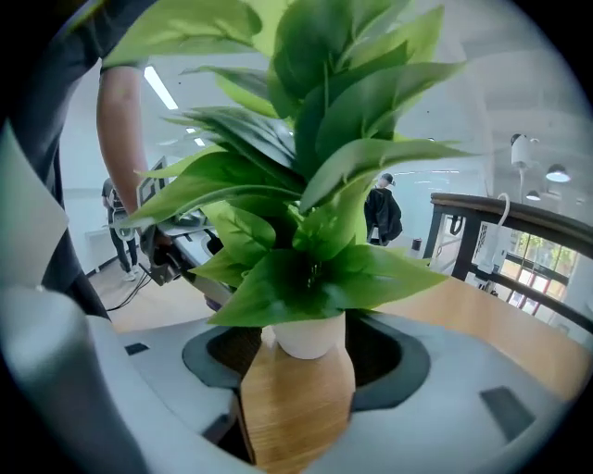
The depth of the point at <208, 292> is 13.3 cm.
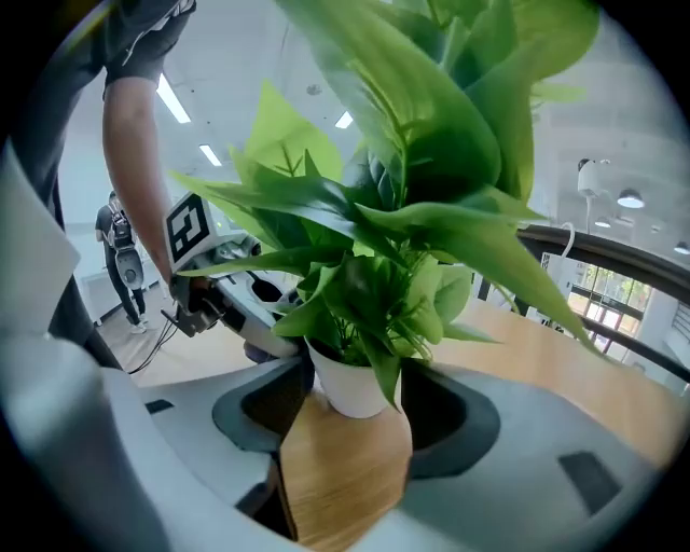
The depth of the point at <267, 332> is 14.4 cm.
